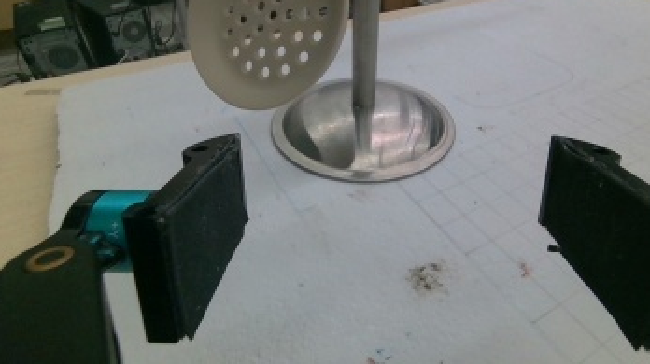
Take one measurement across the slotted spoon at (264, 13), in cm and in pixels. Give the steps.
True span ≈ 10.5 cm
Opposite edges: (189, 13), (348, 13)
Span in the image = 348 - 189 = 159 px
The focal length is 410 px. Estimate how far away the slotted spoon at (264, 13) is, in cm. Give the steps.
Distance = focal length × true span / span in the image = 410 × 10.5 / 159 = 27.1 cm
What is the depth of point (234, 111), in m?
0.352
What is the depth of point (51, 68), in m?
1.392
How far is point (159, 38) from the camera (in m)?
2.009
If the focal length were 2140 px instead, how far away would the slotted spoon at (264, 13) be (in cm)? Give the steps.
Distance = focal length × true span / span in the image = 2140 × 10.5 / 159 = 141.3 cm
